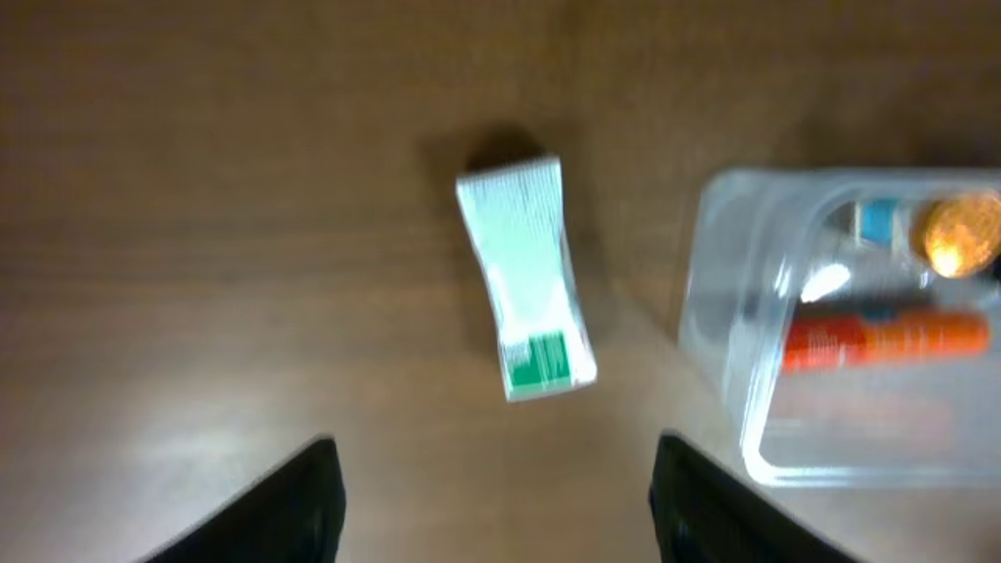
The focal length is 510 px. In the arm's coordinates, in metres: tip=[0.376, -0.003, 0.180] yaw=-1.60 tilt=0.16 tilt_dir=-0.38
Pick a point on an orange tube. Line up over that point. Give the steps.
Orange tube: pixel (835, 341)
Going straight down, the gripper lands at: (483, 253)
Error right in the image ≈ 0.198 m
Error up in the image ≈ -0.052 m
Image right, in the arm's axes = (cos(yaw), sin(yaw)) = (cos(-1.60), sin(-1.60)) = (-0.029, -1.000)
Image up, in the arm's axes = (-sin(yaw), cos(yaw)) = (1.000, -0.029)
Move = error right × image right + error up × image up = 0.198 × (-0.029, -1.000) + (-0.052) × (1.000, -0.029) = (-0.058, -0.196) m
New position = tip + move = (0.376, -0.003) + (-0.058, -0.196) = (0.318, -0.199) m
Distance to move = √((-0.058)² + (-0.196)²) = 0.204 m
Lined up before moving (within 0.02 m)? 0.204 ≥ 0.02, so no
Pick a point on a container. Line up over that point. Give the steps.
Container: pixel (873, 424)
Going straight down, the gripper lands at: (483, 253)
Error right in the image ≈ 0.264 m
Error up in the image ≈ -0.128 m
Image right, in the arm's axes = (cos(yaw), sin(yaw)) = (cos(-1.60), sin(-1.60)) = (-0.029, -1.000)
Image up, in the arm's axes = (-sin(yaw), cos(yaw)) = (1.000, -0.029)
Move = error right × image right + error up × image up = 0.264 × (-0.029, -1.000) + (-0.128) × (1.000, -0.029) = (-0.136, -0.260) m
New position = tip + move = (0.376, -0.003) + (-0.136, -0.260) = (0.240, -0.263) m
Distance to move = √((-0.136)² + (-0.260)²) = 0.293 m
Lined up before moving (within 0.02 m)? 0.293 ≥ 0.02, so no
